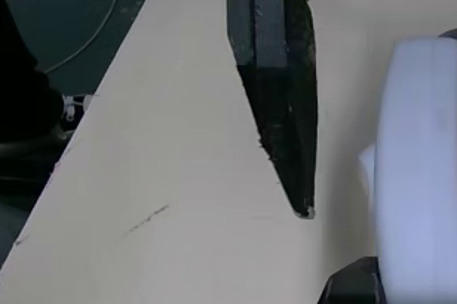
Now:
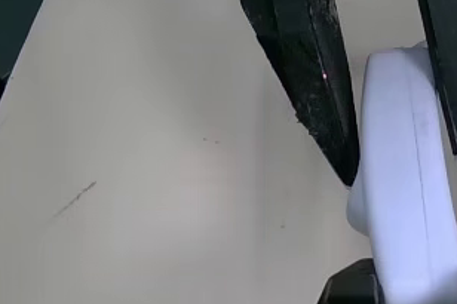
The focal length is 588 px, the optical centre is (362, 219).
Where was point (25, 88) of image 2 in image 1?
[108, 106]
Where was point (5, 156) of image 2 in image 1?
[82, 169]
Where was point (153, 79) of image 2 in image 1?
[229, 113]
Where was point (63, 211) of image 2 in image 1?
[132, 229]
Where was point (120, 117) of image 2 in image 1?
[195, 146]
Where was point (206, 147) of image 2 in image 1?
[274, 185]
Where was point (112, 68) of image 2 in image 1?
[191, 98]
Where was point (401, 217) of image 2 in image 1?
moved
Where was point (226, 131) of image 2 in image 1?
hidden
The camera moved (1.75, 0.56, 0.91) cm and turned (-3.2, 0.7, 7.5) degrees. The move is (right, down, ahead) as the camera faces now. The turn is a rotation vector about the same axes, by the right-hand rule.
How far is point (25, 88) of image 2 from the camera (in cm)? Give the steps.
Match in image 1: (108, 106)
Lens distortion: small
Without the rotation = (108, 106) rotated by (3.2, -0.7, -7.5) degrees = (82, 106)
Disparity in x = 82 - 25 = 57 px
Pixels from centre = 82 - 362 = -280 px
Depth = (focal length * move right - pixels from centre * move ahead) / disparity = (588 * 1.75 - (-280) * 0.91) / 57 = (1029 - (-254.8)) / 57 = 1283.8 / 57 = 22.5 cm
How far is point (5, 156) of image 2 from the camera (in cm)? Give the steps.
Match in image 1: (82, 169)
Lens distortion: too large to triangulate
Depth ≈ 20.6 cm
